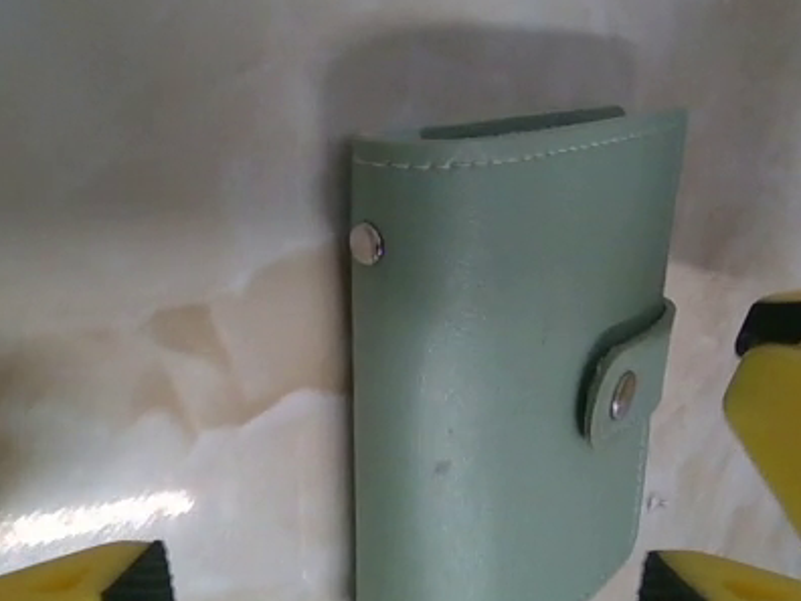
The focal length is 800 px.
Input: How much space is there between your fingertips and the card holder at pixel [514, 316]?
Output: roughly 5.0 cm
Input: How far above or below the gripper's pointing line does the plain metal snap stud at pixel [365, 237] sit in the in-hand camera?
Output: up: 2.7 cm
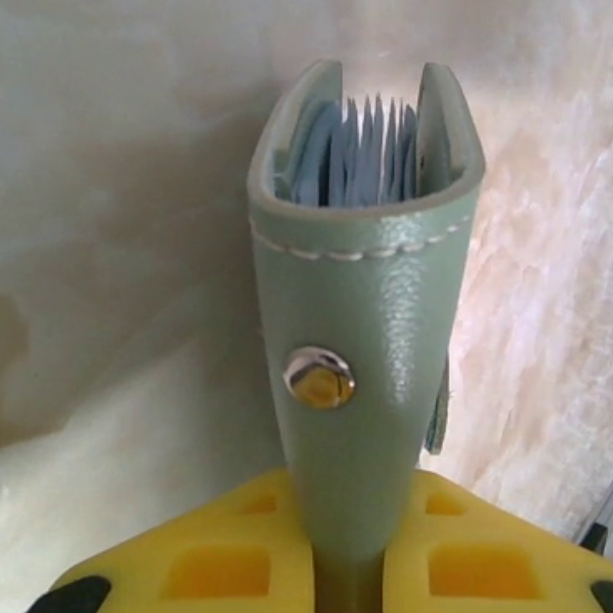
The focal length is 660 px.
Input: How much space is there between your fingertips and the plain metal snap stud?
Output: roughly 4.1 cm
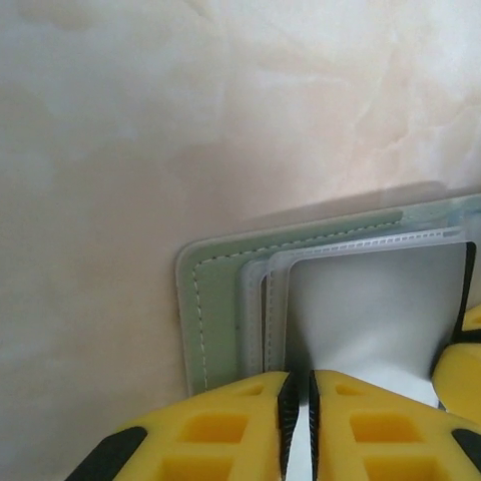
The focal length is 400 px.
Input: How much space is there between your fingertips and the grey-green stitched bifold card holder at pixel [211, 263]?
Output: roughly 3.8 cm
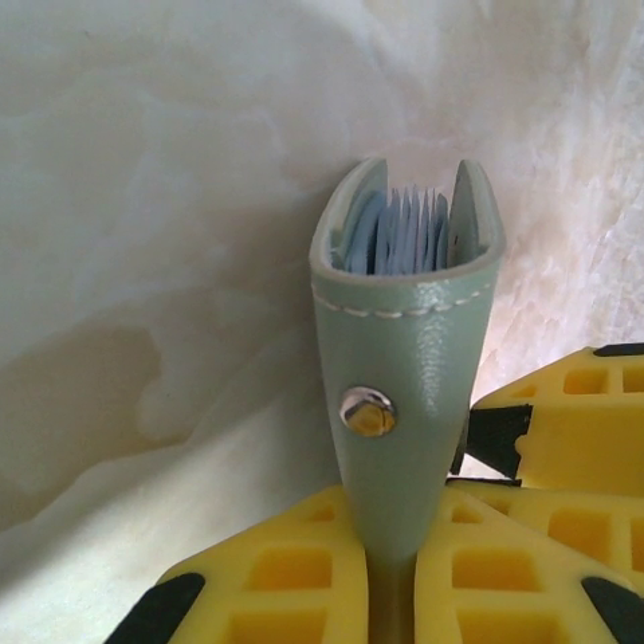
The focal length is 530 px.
Input: How much space is there between your fingertips and the plain metal snap stud?
Output: roughly 4.0 cm
